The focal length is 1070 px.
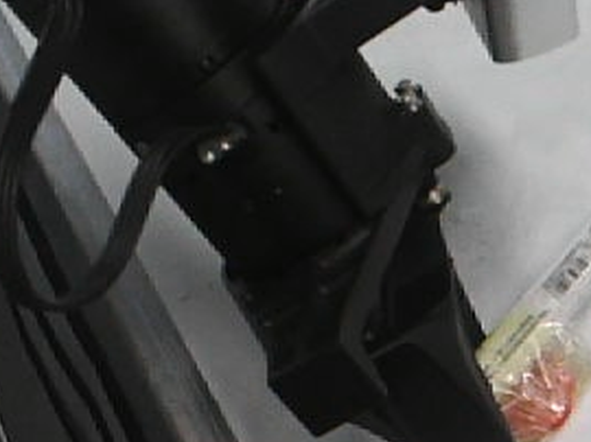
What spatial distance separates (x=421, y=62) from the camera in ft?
1.399

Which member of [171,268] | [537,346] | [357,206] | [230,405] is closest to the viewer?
[357,206]

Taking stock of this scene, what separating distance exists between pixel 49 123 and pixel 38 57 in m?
0.279

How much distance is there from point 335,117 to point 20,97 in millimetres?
73

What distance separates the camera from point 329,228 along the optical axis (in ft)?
0.905

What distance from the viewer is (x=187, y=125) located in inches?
10.64

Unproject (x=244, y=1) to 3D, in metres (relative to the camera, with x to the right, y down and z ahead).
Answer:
(-0.012, -0.052, 0.263)

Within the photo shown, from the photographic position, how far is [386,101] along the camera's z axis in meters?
0.282

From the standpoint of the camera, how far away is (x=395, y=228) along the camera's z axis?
27.2 centimetres

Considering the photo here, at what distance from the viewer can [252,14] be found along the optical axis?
264 millimetres

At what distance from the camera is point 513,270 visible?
14.28 inches

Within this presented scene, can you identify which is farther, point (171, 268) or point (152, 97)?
point (171, 268)

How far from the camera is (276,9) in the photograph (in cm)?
26.8

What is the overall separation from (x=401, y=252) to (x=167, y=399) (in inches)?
6.37

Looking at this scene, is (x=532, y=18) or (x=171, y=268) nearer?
(x=532, y=18)

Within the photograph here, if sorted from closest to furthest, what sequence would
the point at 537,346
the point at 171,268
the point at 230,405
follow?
the point at 537,346 < the point at 230,405 < the point at 171,268

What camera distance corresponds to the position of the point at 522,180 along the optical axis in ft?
1.239

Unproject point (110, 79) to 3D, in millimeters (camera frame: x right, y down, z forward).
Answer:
(-44, -34, 270)

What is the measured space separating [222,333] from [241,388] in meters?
0.026

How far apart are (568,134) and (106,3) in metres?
0.184

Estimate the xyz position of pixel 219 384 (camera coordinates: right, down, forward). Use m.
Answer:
(-0.029, 0.062, 0.406)

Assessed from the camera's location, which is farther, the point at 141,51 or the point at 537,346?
the point at 537,346

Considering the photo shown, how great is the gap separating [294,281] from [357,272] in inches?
0.77
